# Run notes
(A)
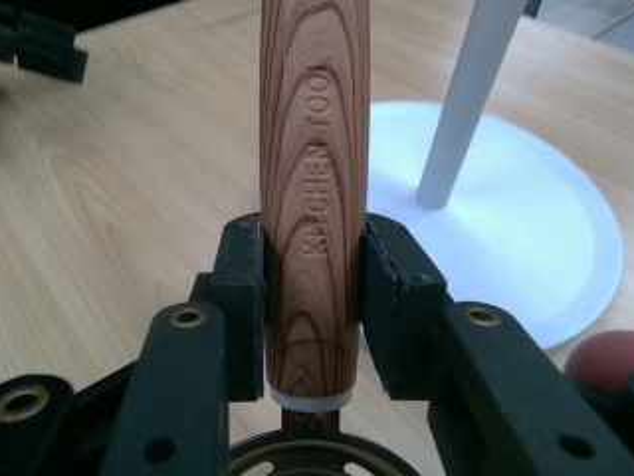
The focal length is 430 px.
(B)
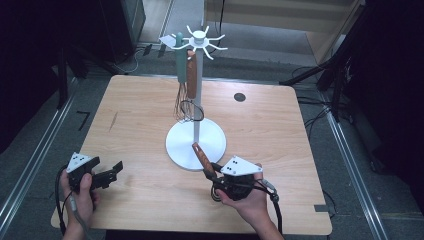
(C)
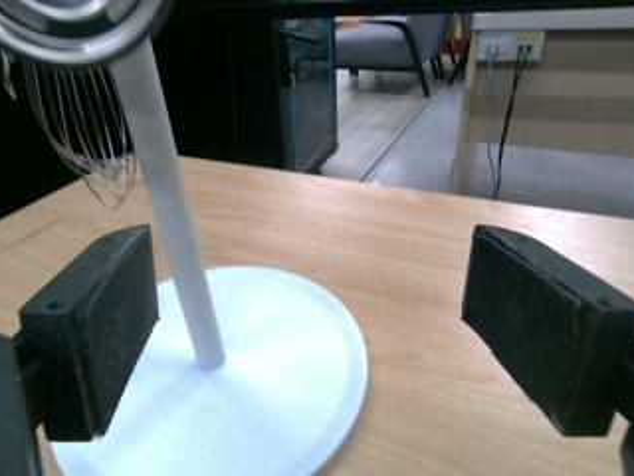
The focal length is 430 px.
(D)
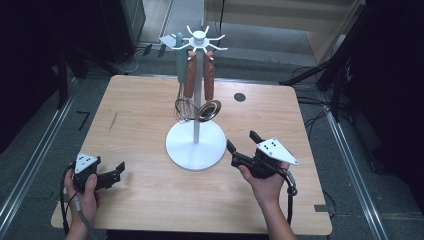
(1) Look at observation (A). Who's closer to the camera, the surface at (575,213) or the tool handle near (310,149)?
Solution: The tool handle near (310,149)
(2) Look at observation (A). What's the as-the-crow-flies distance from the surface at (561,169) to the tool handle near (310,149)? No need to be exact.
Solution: ~26 centimetres
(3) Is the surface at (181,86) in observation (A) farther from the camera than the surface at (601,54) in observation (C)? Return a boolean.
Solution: False
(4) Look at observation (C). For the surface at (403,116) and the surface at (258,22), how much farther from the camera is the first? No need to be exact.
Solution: ~138 centimetres
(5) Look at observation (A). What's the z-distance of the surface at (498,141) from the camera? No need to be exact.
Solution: ~31 centimetres
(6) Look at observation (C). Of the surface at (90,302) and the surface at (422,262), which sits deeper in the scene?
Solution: The surface at (422,262)
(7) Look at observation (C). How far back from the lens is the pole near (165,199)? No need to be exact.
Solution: ~21 centimetres
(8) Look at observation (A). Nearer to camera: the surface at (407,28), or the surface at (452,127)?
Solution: The surface at (452,127)
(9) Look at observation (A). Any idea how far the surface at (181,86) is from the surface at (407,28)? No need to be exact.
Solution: ~24 centimetres
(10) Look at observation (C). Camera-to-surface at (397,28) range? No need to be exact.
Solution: ~293 centimetres
